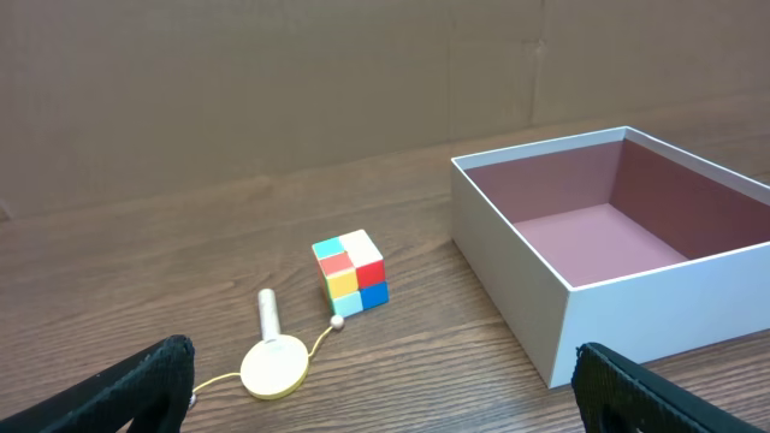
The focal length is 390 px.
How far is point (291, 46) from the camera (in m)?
0.517
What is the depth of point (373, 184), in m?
0.542
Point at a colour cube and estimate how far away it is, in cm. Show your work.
Location: (349, 257)
Opposite edges: (341, 236), (364, 310)
Span in pixels = sqrt((364 - 341)**2 + (310 - 236)**2) = 77 px
Actual span ~ 6.7 cm
Distance from the camera = focal length * actual span / span in pixels = 390 * 6.7 / 77 = 33.9 cm
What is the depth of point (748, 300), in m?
0.257
